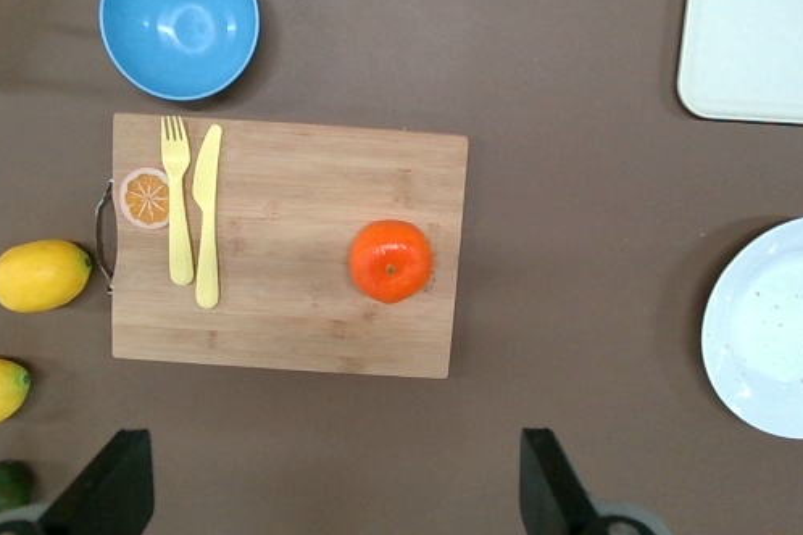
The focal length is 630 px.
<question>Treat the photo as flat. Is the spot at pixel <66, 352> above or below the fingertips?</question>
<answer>above</answer>
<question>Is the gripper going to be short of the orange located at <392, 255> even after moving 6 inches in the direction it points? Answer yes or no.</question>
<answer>yes</answer>
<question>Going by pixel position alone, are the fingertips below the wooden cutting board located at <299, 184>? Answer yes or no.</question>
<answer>yes</answer>
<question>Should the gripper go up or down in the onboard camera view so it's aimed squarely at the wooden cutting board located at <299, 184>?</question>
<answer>up</answer>
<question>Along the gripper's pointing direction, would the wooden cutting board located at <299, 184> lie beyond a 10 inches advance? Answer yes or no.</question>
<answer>yes</answer>
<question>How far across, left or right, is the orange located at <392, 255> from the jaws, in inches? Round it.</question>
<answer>right 1 inch</answer>
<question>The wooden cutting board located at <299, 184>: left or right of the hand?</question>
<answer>left</answer>
